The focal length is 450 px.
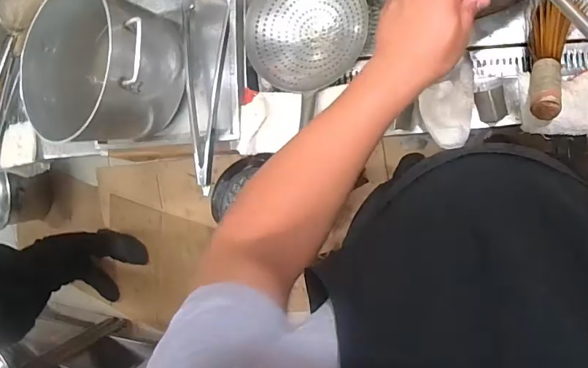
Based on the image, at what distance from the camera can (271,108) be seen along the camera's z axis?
78.4cm

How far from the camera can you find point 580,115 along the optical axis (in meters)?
0.63

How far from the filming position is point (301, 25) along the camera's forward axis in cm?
82.9

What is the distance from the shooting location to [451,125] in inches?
25.32

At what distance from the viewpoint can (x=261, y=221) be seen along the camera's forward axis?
1.346 feet

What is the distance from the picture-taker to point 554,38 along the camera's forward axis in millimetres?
609
